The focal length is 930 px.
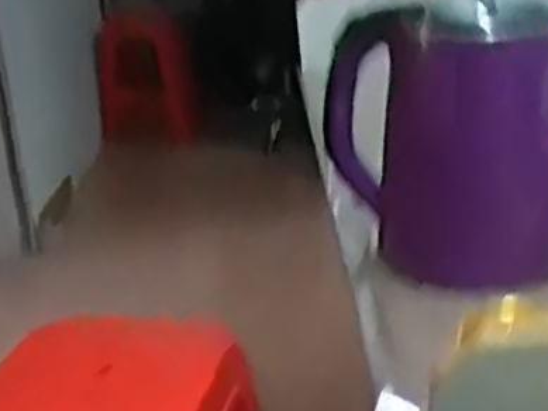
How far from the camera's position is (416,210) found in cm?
76.7

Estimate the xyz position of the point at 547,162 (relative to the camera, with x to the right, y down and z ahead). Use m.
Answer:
(0.225, -0.035, 0.752)

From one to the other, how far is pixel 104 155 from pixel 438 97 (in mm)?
1854

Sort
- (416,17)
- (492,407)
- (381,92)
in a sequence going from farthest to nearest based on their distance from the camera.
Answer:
(381,92)
(416,17)
(492,407)

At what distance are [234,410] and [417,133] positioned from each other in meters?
0.537

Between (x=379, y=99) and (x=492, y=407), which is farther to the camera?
(x=379, y=99)

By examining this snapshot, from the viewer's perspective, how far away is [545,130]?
74.5 cm

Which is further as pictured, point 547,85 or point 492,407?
point 547,85

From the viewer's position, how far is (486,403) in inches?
17.65

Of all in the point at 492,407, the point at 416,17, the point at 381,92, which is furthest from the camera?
the point at 381,92

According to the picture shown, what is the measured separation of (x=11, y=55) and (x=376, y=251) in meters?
2.024

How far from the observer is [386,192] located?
2.587 feet

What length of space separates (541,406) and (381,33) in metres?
0.406

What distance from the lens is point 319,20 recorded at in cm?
149.6

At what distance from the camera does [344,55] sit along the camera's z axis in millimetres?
778

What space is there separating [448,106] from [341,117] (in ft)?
0.332

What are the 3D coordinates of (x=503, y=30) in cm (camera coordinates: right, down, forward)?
(18.3, -14.0, 73.3)

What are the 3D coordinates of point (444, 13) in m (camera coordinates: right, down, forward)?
(0.134, -0.151, 0.725)

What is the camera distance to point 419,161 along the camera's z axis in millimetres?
764

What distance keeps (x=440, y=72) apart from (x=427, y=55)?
0.017m

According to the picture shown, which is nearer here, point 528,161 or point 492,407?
point 492,407

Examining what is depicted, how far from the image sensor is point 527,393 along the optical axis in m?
0.451

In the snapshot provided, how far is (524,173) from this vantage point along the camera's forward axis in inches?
29.49
